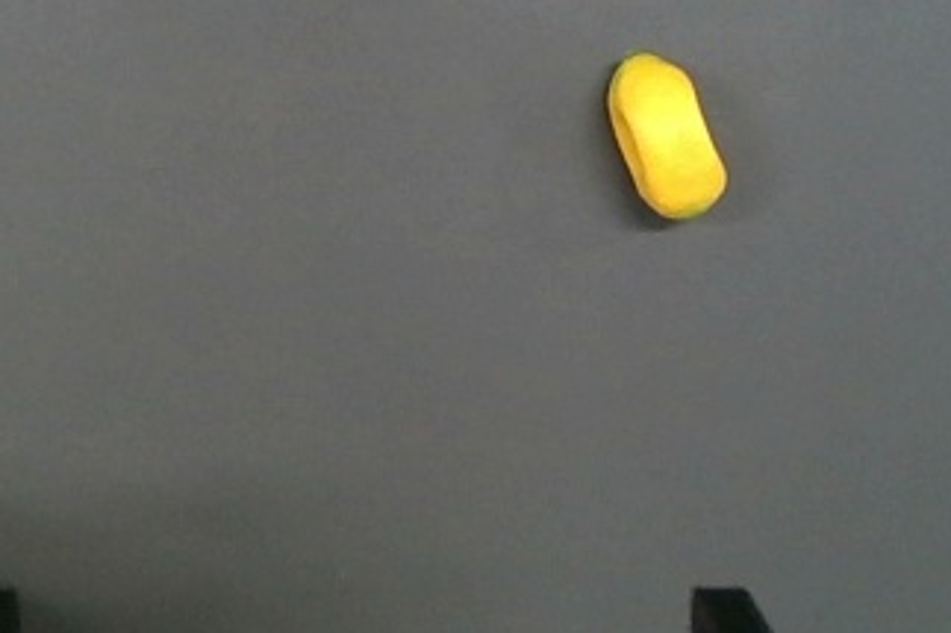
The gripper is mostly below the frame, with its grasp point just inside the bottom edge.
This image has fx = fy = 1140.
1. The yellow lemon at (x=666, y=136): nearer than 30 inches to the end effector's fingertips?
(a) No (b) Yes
b
